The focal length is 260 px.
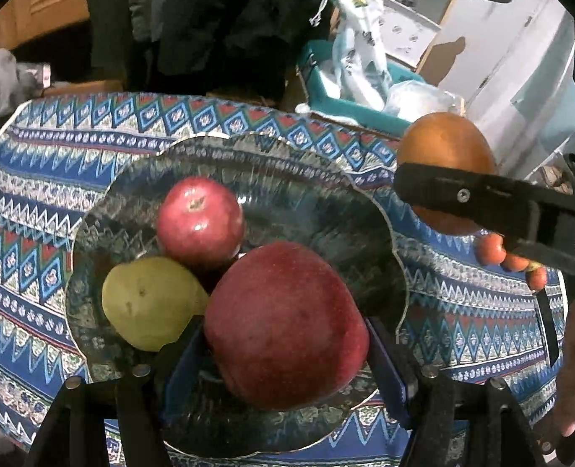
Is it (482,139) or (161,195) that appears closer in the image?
(482,139)

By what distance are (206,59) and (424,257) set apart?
1.631 ft

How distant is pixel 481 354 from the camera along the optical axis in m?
0.22

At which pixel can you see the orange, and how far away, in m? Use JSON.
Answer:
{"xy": [445, 161], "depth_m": 0.096}

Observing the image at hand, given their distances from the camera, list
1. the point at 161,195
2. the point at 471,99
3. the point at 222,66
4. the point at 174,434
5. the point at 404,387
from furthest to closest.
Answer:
the point at 471,99, the point at 222,66, the point at 161,195, the point at 174,434, the point at 404,387

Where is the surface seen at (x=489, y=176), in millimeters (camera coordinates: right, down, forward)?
(68, -21, 66)

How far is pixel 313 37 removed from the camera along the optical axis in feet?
1.46

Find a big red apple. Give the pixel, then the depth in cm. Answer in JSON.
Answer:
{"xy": [286, 324], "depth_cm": 7.8}

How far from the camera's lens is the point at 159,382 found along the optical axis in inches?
2.40

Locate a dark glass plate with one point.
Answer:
[319, 202]

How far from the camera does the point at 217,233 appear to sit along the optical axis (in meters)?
0.17

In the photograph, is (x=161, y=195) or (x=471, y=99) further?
(x=471, y=99)

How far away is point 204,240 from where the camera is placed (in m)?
0.16

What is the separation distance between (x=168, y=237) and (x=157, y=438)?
135mm

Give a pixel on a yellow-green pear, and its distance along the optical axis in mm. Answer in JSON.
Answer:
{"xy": [147, 302], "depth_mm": 126}

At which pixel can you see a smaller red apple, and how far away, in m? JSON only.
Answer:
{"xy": [200, 219], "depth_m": 0.163}

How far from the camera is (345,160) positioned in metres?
0.29

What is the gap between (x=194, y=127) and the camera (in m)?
0.26

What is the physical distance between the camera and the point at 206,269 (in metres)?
0.18

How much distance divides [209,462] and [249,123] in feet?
1.06

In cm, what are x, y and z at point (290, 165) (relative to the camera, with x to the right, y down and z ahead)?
(0.2, -6.5, 24.0)

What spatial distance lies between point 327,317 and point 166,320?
0.321ft
